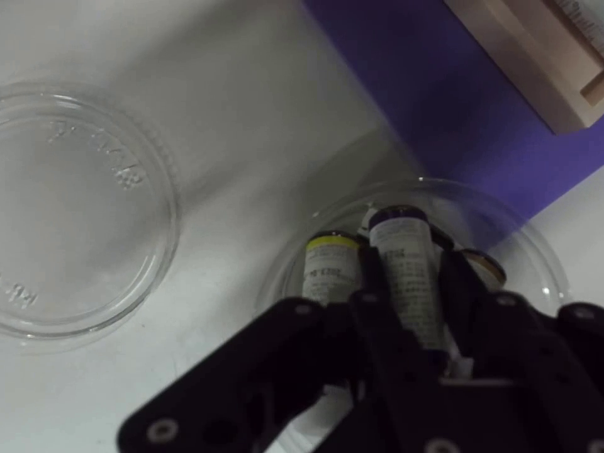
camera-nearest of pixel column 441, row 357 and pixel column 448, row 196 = pixel column 441, row 357
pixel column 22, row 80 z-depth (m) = 0.221
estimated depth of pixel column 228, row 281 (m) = 0.229
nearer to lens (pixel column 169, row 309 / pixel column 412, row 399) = pixel column 412, row 399
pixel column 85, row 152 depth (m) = 0.223
